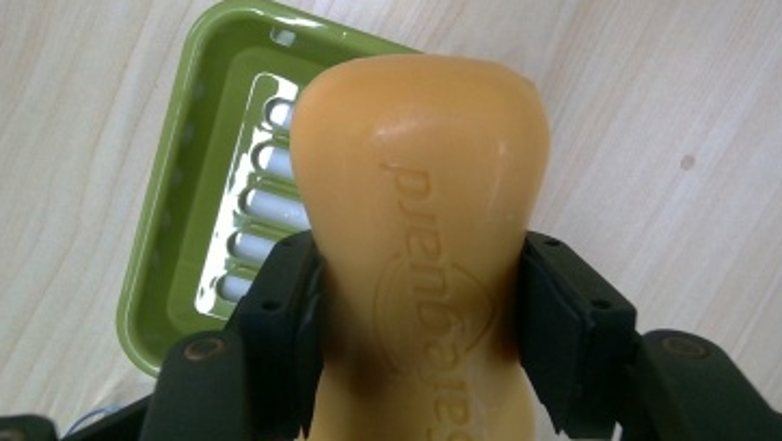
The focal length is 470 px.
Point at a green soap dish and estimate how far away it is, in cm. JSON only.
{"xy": [223, 208], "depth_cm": 17.5}
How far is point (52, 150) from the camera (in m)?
0.18
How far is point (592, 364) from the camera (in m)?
0.07
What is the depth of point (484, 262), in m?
0.08
